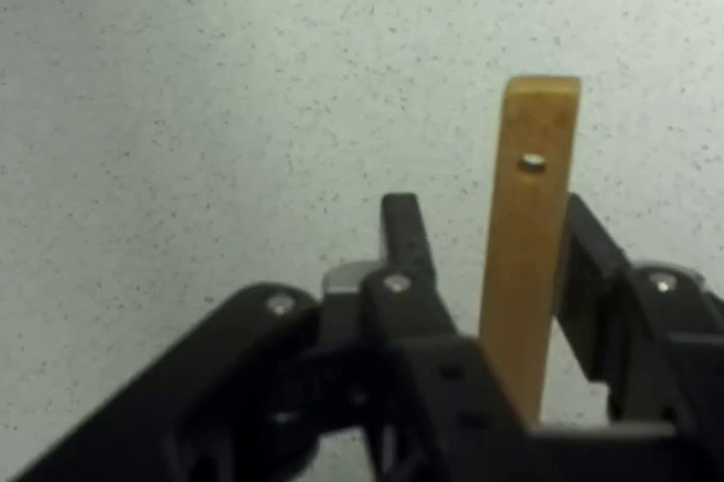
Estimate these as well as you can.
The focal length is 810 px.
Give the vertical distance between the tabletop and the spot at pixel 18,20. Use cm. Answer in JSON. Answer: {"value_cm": 0.0}
